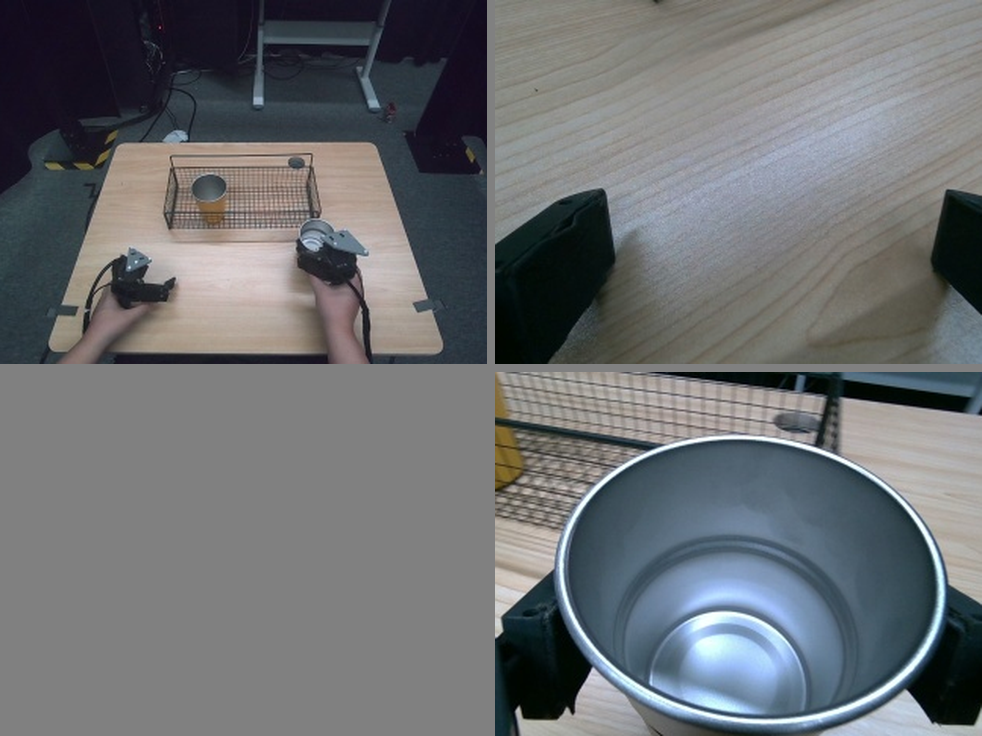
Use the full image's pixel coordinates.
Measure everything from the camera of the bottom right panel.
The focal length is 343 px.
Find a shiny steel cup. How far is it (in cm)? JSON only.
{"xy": [750, 600], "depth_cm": 11.8}
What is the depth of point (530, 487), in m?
0.266
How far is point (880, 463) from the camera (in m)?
0.300
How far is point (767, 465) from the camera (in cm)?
9.1
